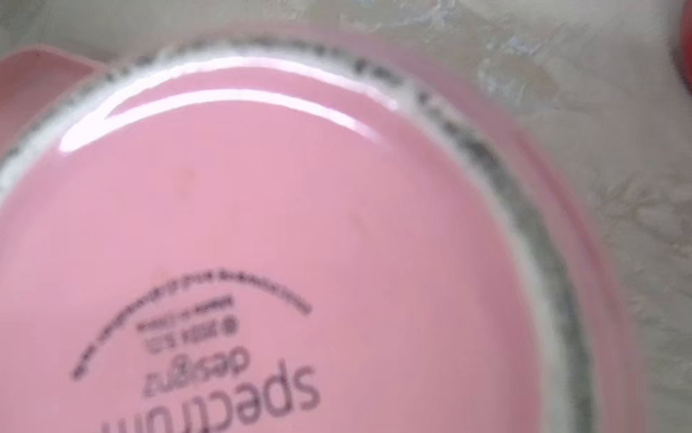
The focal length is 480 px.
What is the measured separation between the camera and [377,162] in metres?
0.052

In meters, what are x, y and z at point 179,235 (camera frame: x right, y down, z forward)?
(-0.020, 0.002, 0.055)

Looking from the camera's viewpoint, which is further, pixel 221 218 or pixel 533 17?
pixel 533 17

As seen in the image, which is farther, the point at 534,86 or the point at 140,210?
the point at 534,86

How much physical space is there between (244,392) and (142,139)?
0.031 meters

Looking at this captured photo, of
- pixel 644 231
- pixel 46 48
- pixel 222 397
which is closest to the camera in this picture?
pixel 222 397

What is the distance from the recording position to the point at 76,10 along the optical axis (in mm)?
224

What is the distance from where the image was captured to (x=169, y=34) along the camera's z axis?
0.692 ft

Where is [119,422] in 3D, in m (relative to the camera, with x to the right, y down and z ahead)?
(-0.026, 0.022, 0.050)

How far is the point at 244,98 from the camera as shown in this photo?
0.184ft

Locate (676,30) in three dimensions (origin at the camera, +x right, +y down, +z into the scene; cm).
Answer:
(10.8, -5.6, 17.8)

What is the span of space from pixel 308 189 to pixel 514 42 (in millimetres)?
156

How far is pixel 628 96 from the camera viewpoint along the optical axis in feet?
0.571

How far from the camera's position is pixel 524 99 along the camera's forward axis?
7.04 inches

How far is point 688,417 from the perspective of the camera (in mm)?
144

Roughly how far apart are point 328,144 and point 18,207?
3.9cm

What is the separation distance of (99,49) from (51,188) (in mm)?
188

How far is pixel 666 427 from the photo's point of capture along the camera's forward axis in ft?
0.470

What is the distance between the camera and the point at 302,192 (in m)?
0.053

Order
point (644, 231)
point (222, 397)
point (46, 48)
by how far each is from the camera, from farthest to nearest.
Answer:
point (46, 48)
point (644, 231)
point (222, 397)

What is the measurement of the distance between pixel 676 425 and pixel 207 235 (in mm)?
153

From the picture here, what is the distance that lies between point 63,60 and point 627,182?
0.730 ft
